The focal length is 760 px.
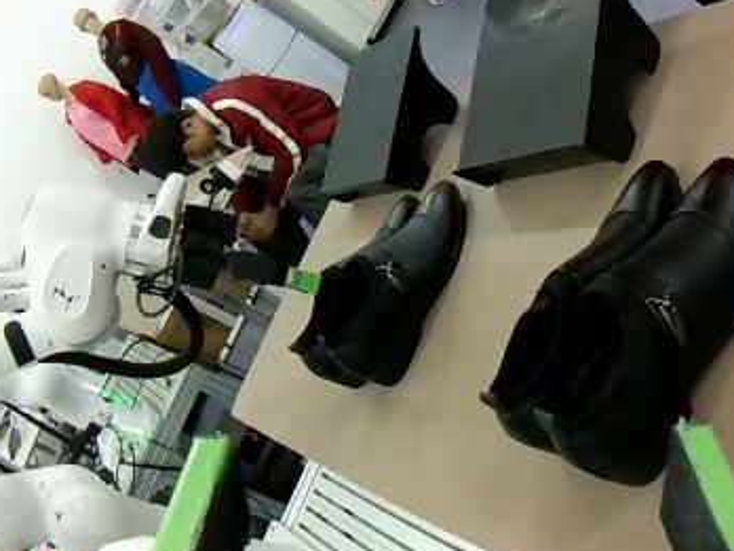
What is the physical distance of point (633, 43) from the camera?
741 millimetres

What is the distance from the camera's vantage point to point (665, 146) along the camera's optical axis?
0.68m

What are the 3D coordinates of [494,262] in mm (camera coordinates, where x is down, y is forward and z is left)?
(-14, 834, -140)

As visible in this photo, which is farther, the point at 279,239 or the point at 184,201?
the point at 279,239

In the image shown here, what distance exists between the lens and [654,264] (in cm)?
52.3

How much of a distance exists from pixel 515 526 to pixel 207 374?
163.7 centimetres

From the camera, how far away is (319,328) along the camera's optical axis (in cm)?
89.0

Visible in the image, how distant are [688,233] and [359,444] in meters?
0.48

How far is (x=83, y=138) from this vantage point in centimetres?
491.9

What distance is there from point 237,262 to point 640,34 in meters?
0.51

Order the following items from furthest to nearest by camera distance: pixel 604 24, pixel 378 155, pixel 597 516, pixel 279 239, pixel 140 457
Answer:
1. pixel 279 239
2. pixel 140 457
3. pixel 378 155
4. pixel 604 24
5. pixel 597 516

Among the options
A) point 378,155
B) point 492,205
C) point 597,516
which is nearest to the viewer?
point 597,516

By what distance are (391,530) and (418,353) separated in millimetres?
273

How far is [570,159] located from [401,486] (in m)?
0.38

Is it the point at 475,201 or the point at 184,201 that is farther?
the point at 475,201

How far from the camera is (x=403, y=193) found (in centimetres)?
110.5

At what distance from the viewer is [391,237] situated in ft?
3.05

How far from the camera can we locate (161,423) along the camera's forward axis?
206.1 cm

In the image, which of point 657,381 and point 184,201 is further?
point 184,201

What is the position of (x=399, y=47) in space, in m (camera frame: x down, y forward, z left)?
(-0.335, 1.092, -0.046)

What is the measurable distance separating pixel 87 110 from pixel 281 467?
11.526 ft

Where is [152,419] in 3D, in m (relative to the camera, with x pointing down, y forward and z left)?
(0.411, 2.113, 0.615)

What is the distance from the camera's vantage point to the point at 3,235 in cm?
464.2
